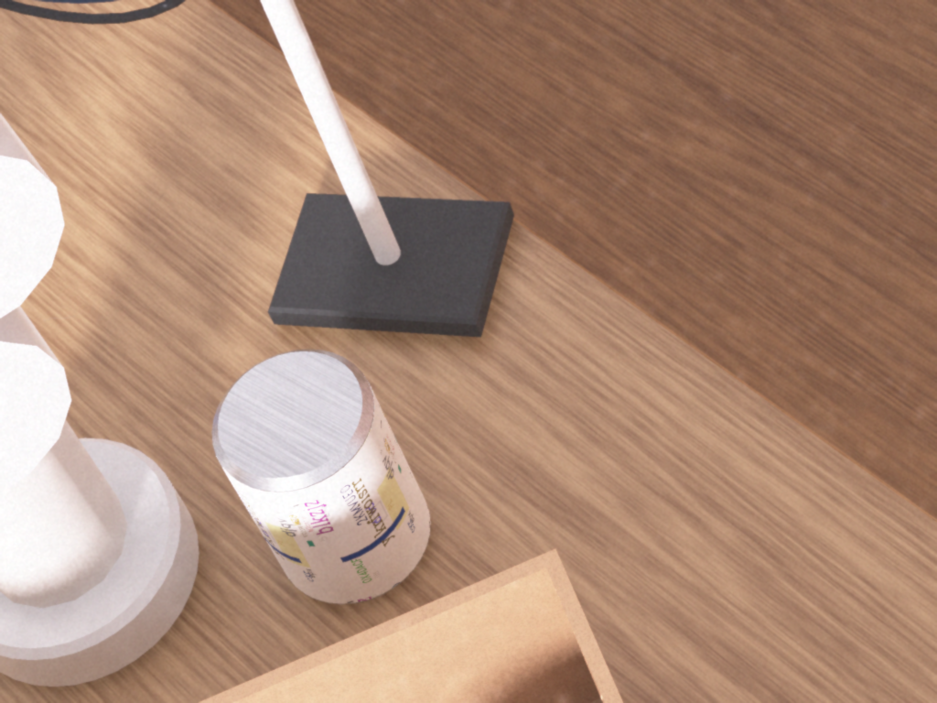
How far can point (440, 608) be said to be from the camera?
0.997 metres

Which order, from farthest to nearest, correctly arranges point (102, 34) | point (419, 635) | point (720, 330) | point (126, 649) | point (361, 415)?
point (720, 330) > point (102, 34) > point (126, 649) > point (361, 415) > point (419, 635)

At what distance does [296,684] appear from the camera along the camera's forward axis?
1.000m

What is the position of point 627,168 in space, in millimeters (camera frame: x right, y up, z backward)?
(142, 163, -2215)

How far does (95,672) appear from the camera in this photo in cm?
115.1

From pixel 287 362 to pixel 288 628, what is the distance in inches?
5.30

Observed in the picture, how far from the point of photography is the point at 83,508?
111.7cm

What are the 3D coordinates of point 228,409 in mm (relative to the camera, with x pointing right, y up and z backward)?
(-106, -26, -1092)

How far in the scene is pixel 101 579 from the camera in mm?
1147

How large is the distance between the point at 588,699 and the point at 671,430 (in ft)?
0.476

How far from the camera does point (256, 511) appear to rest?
109.3cm

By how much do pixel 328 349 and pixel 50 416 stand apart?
9.10 inches

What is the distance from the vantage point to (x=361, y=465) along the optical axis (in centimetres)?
107.5

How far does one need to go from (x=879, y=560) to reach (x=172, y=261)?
0.415 m

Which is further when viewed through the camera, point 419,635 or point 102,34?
point 102,34

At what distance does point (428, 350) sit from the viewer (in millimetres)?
1224

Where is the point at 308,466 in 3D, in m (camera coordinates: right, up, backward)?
(-0.069, -0.049, -1.065)

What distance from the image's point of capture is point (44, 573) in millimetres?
1124

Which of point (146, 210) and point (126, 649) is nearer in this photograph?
point (126, 649)

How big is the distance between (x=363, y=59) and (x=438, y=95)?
0.313 ft

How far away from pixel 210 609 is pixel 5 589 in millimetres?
96

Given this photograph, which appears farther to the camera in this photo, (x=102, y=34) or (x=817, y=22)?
(x=817, y=22)

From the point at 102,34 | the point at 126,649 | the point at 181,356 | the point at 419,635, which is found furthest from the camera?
the point at 102,34
